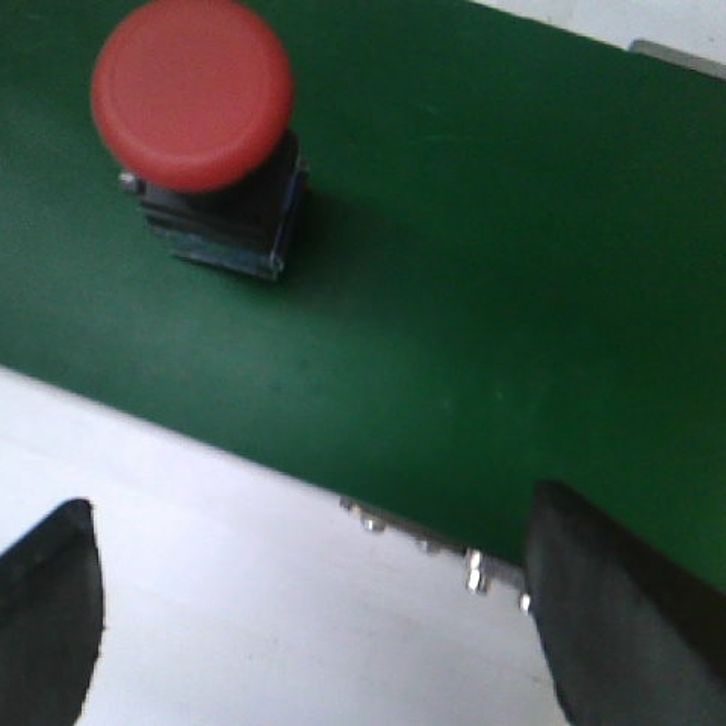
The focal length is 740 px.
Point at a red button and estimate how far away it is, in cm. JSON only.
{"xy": [192, 89], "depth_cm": 13.7}
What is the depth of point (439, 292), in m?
0.21
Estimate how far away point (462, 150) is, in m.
0.22
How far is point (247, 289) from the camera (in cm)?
21.0
